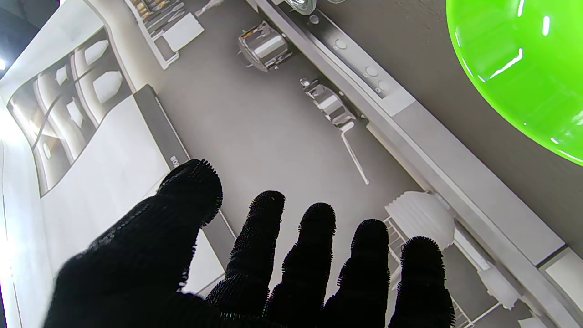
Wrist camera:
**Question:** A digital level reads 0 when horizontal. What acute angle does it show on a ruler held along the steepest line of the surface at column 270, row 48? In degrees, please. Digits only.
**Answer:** 79

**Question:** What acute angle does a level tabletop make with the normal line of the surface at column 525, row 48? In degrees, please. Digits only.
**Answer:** 41

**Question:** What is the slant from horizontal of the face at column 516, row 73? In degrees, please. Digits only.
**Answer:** 70

